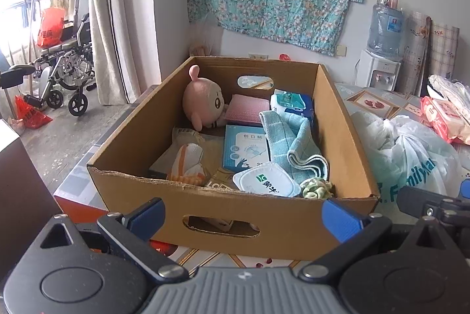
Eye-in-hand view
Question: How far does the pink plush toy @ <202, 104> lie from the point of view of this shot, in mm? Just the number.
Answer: 418

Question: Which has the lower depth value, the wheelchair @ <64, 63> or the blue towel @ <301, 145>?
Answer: blue towel

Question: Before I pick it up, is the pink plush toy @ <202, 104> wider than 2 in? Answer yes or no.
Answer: Yes

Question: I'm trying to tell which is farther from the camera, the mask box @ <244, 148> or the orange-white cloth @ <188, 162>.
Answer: mask box

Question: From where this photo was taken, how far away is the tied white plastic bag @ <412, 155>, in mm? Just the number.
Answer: 289

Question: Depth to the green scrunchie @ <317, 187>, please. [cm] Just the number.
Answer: 25.5

